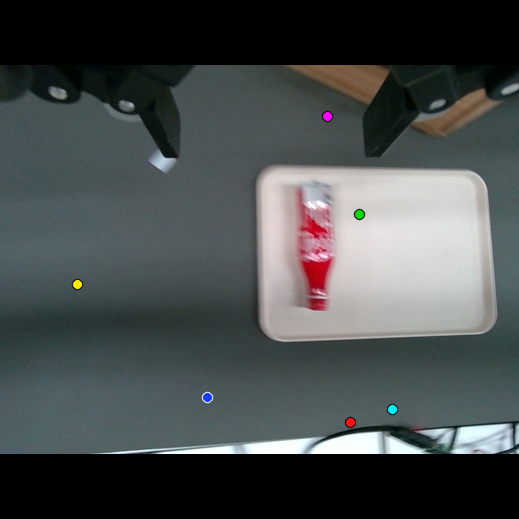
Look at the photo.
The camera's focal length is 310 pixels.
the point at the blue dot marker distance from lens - 0.471 metres
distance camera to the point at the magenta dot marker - 0.503 metres
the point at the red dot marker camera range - 0.485 metres
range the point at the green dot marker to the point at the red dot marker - 0.326 metres
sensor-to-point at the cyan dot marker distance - 0.490 metres
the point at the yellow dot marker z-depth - 0.464 metres
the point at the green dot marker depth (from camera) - 0.498 metres
